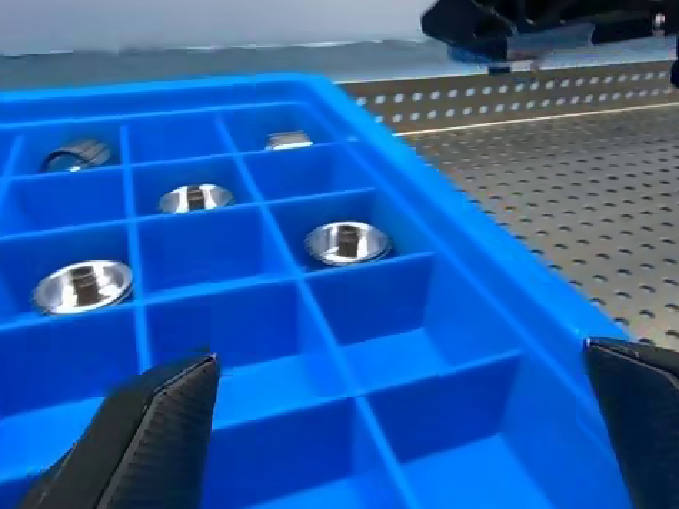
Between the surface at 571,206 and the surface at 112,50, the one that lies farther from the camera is the surface at 112,50.
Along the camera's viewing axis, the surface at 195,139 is 31 cm out.
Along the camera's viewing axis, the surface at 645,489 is 8 cm out.
